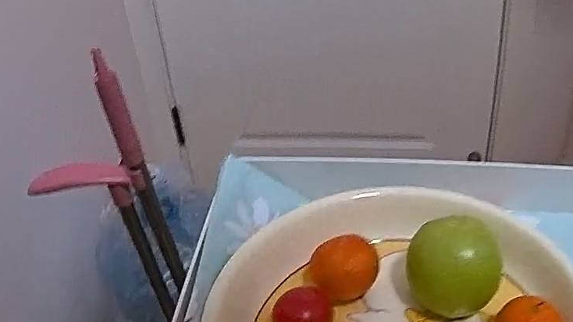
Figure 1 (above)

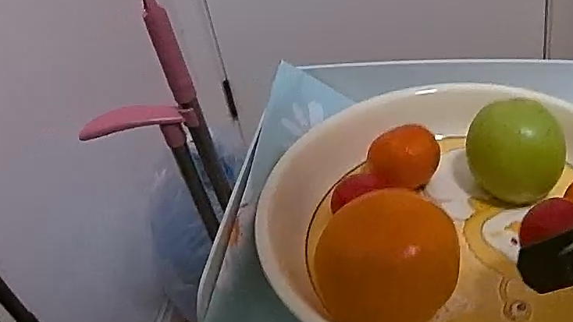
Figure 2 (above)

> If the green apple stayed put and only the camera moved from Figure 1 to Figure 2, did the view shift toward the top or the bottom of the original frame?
the bottom
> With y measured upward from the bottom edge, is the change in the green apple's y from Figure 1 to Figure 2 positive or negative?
positive
